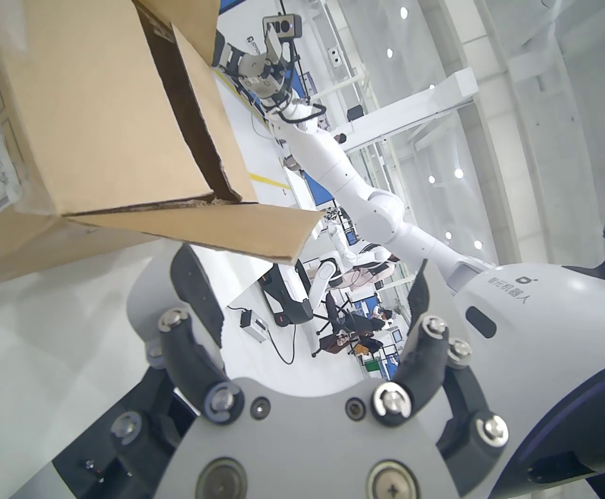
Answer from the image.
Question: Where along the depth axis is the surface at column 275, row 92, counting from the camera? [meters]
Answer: 0.39

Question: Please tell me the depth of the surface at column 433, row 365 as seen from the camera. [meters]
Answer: 0.07

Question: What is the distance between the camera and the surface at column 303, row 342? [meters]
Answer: 2.64

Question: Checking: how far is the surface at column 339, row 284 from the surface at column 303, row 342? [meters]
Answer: 0.95

